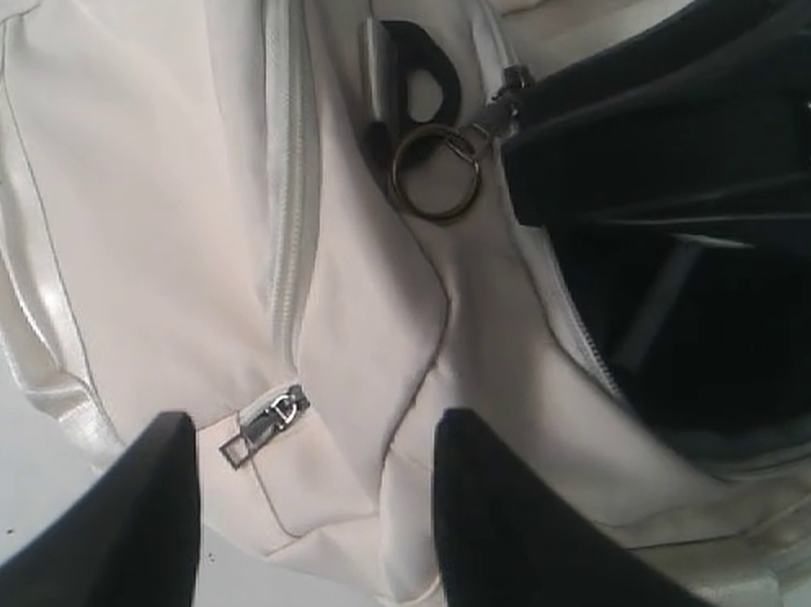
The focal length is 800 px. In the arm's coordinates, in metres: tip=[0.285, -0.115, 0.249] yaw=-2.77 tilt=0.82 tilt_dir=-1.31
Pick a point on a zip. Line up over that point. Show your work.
Zip: pixel (286, 408)
Where the gripper would land: (238, 580)
Gap right in the image ≈ 0.013 m
Gap up in the image ≈ 0.054 m
Image right, in the arm's axes = (cos(yaw), sin(yaw)) = (cos(-2.77), sin(-2.77)) = (-0.932, -0.363)
Image up, in the arm's axes = (-sin(yaw), cos(yaw)) = (0.363, -0.932)
Move = gap right × image right + gap up × image up = 0.013 × (-0.932, -0.363) + 0.054 × (0.363, -0.932) = (0.007, -0.055) m
Target = tip + move = (0.285, -0.115) + (0.007, -0.055) = (0.292, -0.170) m
Length of the move = √(0.007² + (-0.055)²) = 0.055 m
Lined up before the move (within 0.02 m)? 0.055 ≥ 0.02, so no
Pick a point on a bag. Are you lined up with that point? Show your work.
Bag: pixel (193, 242)
Where the gripper would land: (238, 580)
Gap right in the image ≈ -0.026 m
Gap up in the image ≈ 0.113 m
Image right, in the arm's axes = (cos(yaw), sin(yaw)) = (cos(-2.77), sin(-2.77)) = (-0.932, -0.363)
Image up, in the arm's axes = (-sin(yaw), cos(yaw)) = (0.363, -0.932)
Move = gap right × image right + gap up × image up = -0.026 × (-0.932, -0.363) + 0.113 × (0.363, -0.932) = (0.065, -0.096) m
Target = tip + move = (0.285, -0.115) + (0.065, -0.096) = (0.350, -0.211) m
Length of the move = √(0.065² + (-0.096)²) = 0.116 m
Lined up (within 0.02 m)? 0.116 ≥ 0.02, so no
